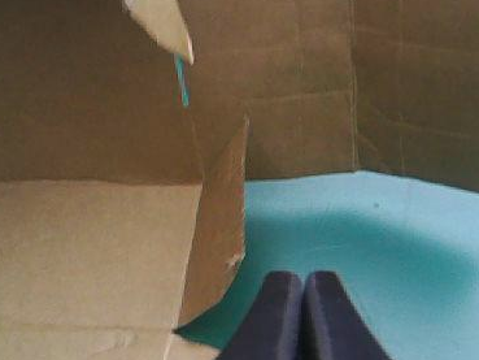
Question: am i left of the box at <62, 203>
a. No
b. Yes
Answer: a

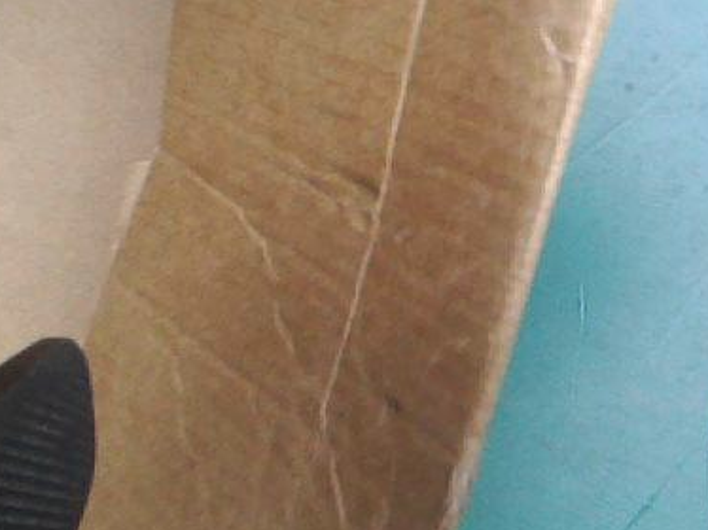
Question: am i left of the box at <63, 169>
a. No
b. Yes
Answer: a

